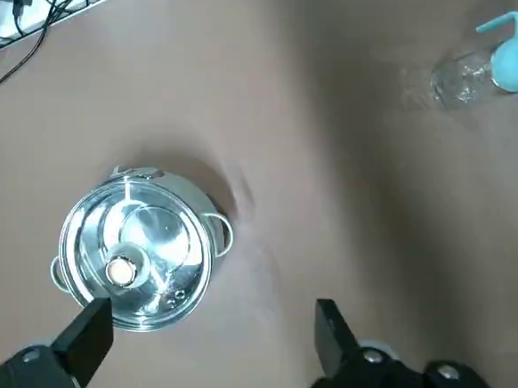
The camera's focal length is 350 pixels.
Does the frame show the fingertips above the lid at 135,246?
no
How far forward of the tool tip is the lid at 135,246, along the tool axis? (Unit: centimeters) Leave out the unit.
34.7
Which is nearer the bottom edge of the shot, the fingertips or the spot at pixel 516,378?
the spot at pixel 516,378
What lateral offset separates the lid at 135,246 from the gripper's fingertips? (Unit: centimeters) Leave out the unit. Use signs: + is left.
14.4
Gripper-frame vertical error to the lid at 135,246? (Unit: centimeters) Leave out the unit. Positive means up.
-7.6
